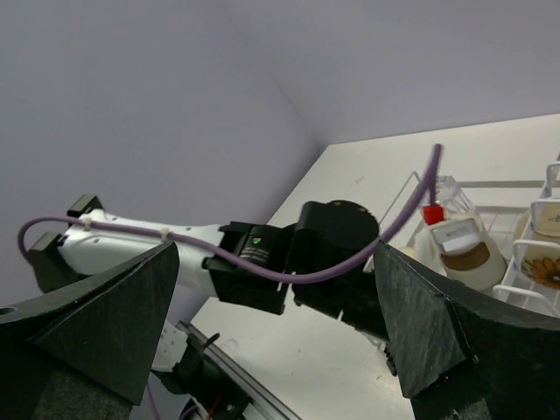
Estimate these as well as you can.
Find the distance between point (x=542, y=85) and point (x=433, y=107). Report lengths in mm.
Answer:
218 mm.
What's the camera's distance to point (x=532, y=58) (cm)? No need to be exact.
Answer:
61 cm.
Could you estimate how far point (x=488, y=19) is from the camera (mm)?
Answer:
604 mm.
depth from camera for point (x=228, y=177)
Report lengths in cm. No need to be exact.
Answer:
99 cm.
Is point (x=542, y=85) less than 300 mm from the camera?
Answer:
No.
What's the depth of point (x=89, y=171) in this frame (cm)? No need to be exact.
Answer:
78 cm.
